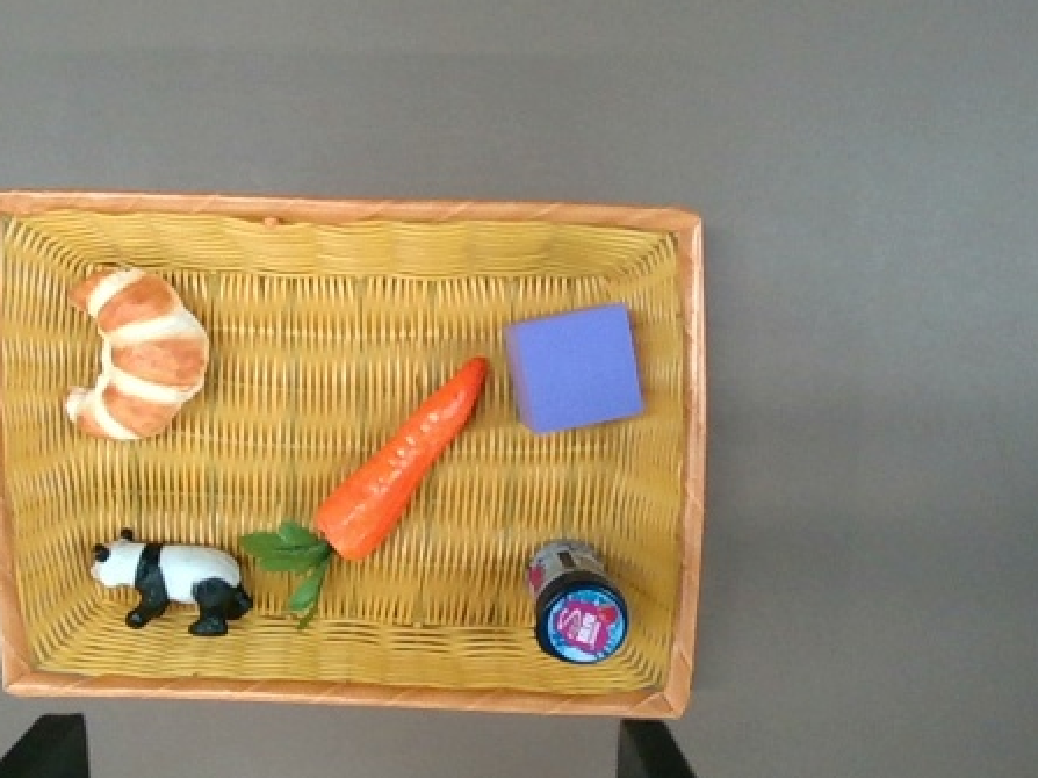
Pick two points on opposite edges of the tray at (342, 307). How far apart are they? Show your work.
Physical span ≈ 27.5 cm
Opposite edges: (329, 702), (340, 200)
Span in the image = sqrt((340 - 329)^2 + (702 - 200)^2) = 502 px
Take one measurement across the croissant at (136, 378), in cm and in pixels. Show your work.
Physical span ≈ 9.3 cm
Opposite edges: (134, 438), (141, 273)
Span in the image = sqrt((141 - 134)^2 + (438 - 273)^2) = 165 px
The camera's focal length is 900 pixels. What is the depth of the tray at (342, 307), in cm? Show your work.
Depth = focal length * physical span / span in the image = 900 * 27.5 / 502 = 49.3 cm
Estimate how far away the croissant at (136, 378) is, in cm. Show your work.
Depth = focal length * physical span / span in the image = 900 * 9.3 / 165 = 50.7 cm
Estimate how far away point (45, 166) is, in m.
0.53
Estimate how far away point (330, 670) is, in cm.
52.4
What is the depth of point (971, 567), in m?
0.56
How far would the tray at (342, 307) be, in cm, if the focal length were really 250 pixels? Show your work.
Depth = focal length * physical span / span in the image = 250 * 27.5 / 502 = 13.7 cm
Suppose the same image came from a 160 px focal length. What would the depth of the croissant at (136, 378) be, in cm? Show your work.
Depth = focal length * physical span / span in the image = 160 * 9.3 / 165 = 9.0 cm
